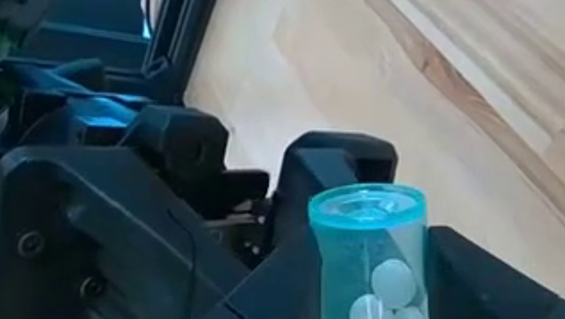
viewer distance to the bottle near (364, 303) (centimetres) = 10
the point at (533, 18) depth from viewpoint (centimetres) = 24
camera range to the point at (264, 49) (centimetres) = 44
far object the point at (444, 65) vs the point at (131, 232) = point at (444, 65)
